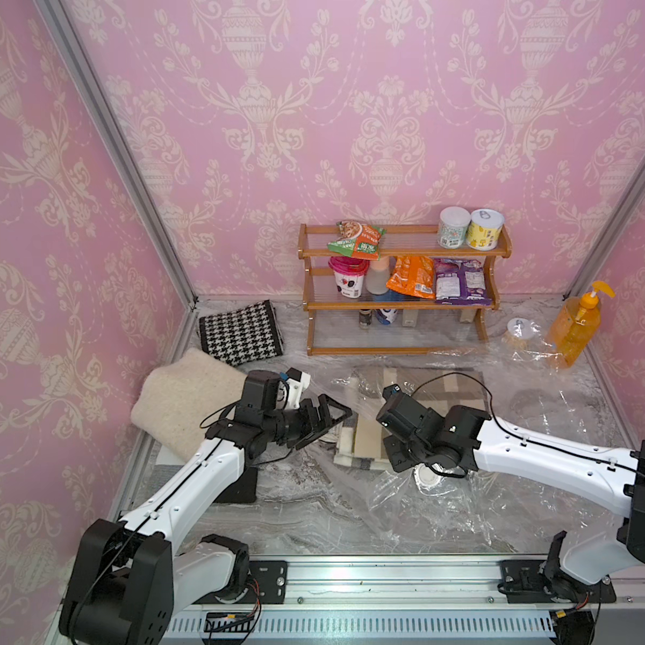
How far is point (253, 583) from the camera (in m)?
0.747
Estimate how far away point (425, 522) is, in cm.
82.3
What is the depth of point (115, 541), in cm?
44.0
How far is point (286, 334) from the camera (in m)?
1.142
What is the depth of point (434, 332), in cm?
114.9
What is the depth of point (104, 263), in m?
0.869
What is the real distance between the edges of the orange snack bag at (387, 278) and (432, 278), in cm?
12.5
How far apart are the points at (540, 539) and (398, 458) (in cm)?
36.7
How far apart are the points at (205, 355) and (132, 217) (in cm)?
37.7
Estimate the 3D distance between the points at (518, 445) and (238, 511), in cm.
60.9
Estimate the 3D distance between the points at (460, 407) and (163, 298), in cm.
91.3
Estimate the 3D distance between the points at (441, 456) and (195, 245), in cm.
90.8
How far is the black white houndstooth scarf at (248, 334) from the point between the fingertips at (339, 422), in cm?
41.8
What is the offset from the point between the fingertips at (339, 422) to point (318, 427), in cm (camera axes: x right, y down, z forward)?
-3.4, -1.2, -9.4
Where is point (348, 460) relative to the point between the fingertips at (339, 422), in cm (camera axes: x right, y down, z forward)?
1.4, 9.9, 6.6
